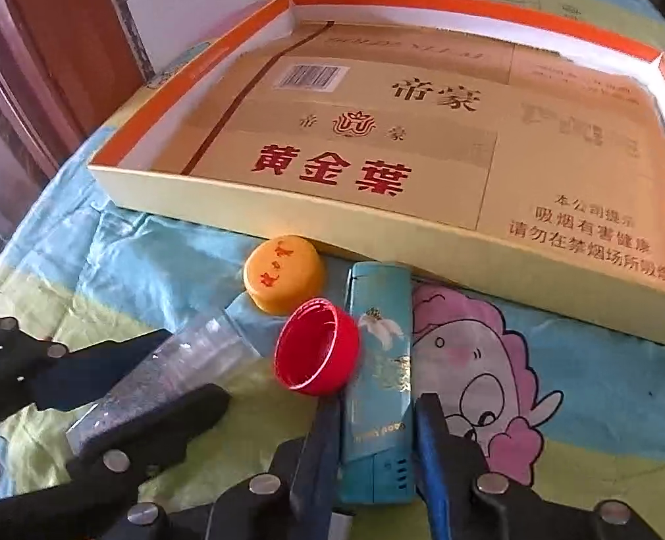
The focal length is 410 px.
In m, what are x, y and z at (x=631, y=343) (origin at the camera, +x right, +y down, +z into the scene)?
(0.108, 0.025, 0.116)

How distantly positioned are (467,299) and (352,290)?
4.0cm

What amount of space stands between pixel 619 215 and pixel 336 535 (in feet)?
0.559

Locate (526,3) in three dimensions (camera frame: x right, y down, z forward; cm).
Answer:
(18.2, -27.4, 30.7)

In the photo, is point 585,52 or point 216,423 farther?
point 585,52

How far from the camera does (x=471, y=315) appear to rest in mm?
132

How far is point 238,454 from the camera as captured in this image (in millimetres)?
121

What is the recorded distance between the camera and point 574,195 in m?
0.155

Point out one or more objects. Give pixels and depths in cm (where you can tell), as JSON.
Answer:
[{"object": "red cap", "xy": [317, 346]}, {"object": "teal box", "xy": [378, 376], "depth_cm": 11.9}, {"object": "yellow-orange cap", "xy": [284, 272], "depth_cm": 14.4}, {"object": "shallow cardboard tray", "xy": [431, 230], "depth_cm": 12.0}]

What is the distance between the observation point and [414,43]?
0.816 ft

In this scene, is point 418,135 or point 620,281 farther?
point 418,135

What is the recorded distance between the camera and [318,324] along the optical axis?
0.132 meters

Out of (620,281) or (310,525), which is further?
(620,281)

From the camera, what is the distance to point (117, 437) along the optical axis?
97mm

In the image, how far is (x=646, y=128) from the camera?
6.85 inches

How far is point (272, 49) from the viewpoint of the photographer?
0.862ft

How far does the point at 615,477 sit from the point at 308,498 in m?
0.100

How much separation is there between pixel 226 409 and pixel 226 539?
0.228ft
